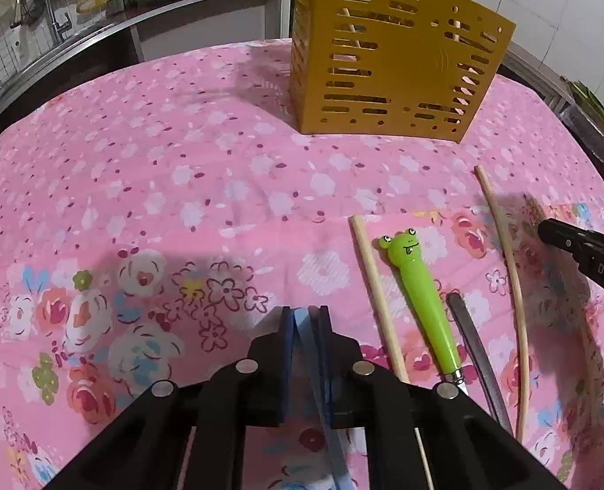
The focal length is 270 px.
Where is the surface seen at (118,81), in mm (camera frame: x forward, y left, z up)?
(233, 225, 202)

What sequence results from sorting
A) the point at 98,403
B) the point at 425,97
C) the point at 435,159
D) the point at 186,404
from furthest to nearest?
the point at 435,159, the point at 425,97, the point at 98,403, the point at 186,404

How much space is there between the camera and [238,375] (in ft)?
0.223

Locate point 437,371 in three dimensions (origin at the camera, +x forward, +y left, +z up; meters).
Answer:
(0.117, -0.069, -0.065)

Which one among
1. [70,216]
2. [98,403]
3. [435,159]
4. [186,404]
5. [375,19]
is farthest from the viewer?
[435,159]

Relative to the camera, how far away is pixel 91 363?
0.102 meters

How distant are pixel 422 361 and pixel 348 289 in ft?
0.179

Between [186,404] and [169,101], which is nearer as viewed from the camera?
[186,404]

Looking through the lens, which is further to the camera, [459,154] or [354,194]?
[459,154]

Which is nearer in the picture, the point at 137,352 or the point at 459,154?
the point at 137,352

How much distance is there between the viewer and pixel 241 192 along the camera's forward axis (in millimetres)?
158

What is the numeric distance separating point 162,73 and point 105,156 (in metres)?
0.140

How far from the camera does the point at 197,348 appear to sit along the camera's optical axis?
0.379 feet

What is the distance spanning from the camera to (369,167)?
6.96 inches

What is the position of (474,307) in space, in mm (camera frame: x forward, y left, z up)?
(134, -101, -37)

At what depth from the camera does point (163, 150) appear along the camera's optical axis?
0.173 m

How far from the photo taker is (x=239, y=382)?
0.065 m

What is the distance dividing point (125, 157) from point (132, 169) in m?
0.019

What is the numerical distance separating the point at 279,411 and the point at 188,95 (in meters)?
0.254

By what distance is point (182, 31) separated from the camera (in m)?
0.661

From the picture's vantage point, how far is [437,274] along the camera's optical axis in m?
0.143

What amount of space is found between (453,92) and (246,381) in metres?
0.225

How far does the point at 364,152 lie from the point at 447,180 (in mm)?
66
